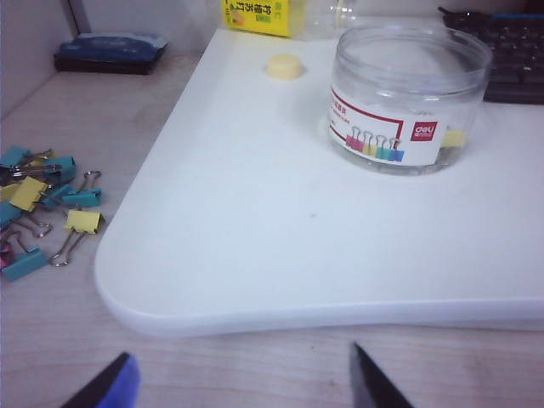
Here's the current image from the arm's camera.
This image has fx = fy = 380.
The gripper tips — how far from the blue clip @ (61, 176)?
About 30.6 cm.
How much higher or lower than the tool line is the keyboard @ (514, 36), as seen by the wrist camera?
Up by 4.2 cm.
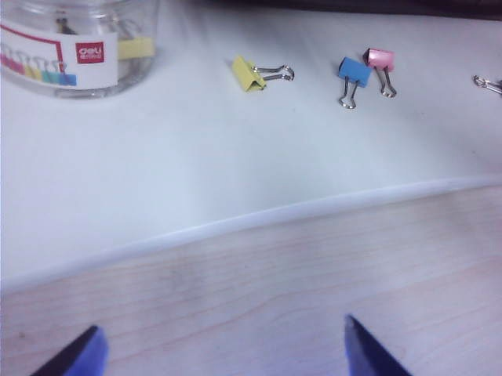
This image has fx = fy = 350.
The gripper tips — how far from the blue clip @ (353, 70)?
About 25.9 cm.
How much higher or lower than the tool line is the yellow clip @ (142, 46), as seen by the wrist camera?
Up by 5.0 cm.
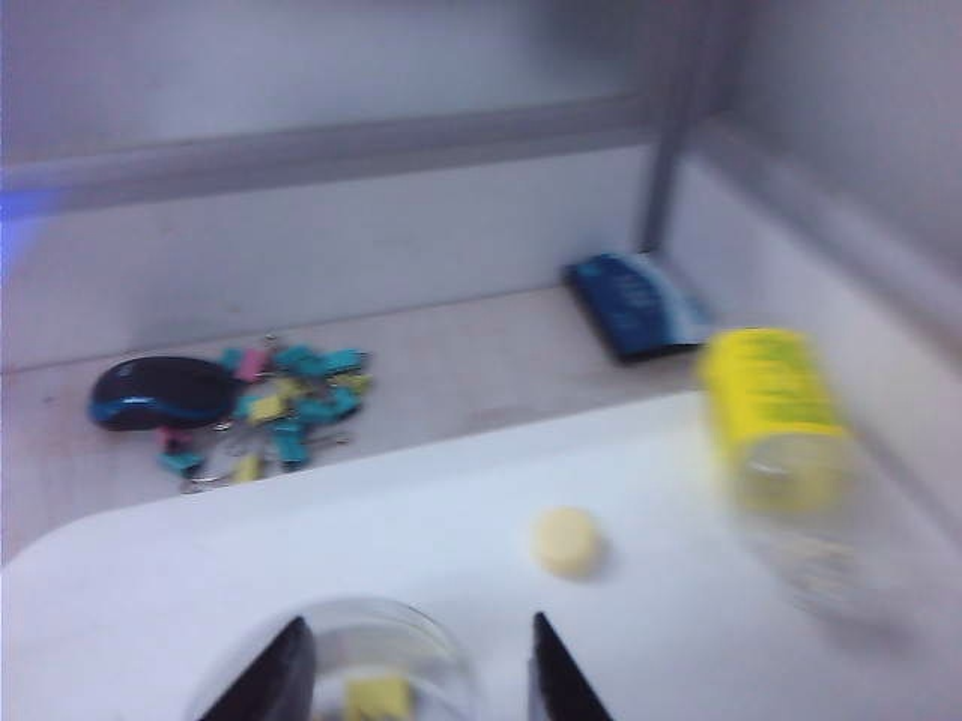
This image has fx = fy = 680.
The gripper tips — how far from the dark mouse @ (155, 391)?
About 44.5 cm.
How much higher or lower than the tool line is the yellow clip @ (382, 697), as seen by the wrist camera?
Down by 18.8 cm.
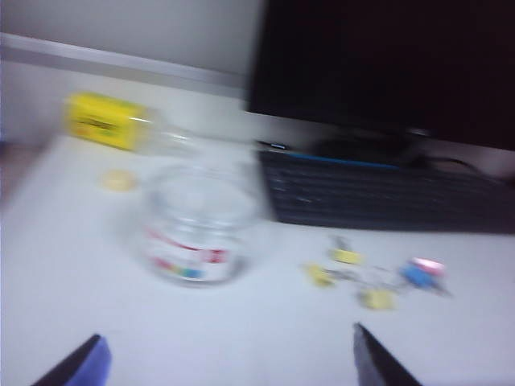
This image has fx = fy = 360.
The gripper tips — how far from the keyboard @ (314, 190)?
About 36.8 cm.
